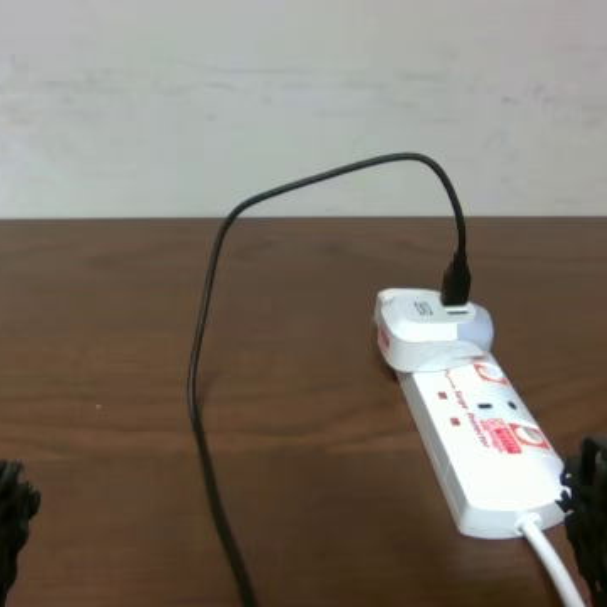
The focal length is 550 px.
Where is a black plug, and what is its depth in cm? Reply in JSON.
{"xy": [459, 277], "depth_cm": 34.2}
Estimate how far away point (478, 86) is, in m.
0.56
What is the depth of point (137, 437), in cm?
32.8
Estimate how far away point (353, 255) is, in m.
0.54
